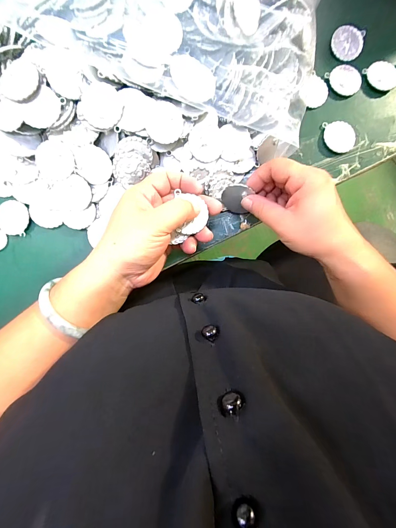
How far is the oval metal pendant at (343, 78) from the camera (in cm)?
30.2
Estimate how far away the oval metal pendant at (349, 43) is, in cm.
30.2
